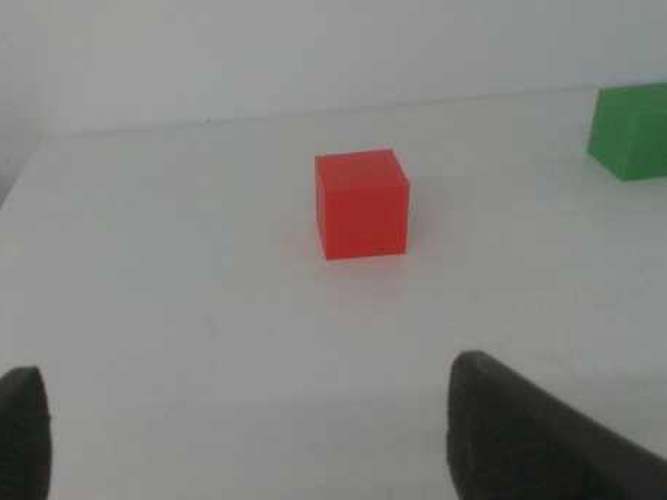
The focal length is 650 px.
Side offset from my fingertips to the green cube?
27.3 cm right
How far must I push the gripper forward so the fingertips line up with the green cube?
Around 33.6 cm
